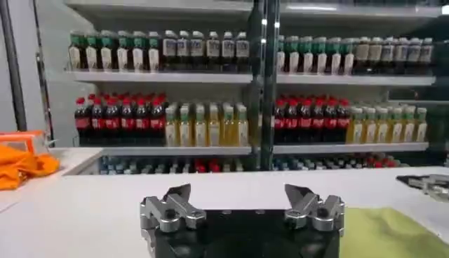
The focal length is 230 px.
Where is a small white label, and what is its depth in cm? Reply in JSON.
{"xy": [106, 57], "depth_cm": 110.1}
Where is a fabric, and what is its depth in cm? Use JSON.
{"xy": [24, 166], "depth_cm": 62.4}
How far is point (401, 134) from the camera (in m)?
1.268
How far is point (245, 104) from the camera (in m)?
1.324
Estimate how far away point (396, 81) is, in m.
1.217
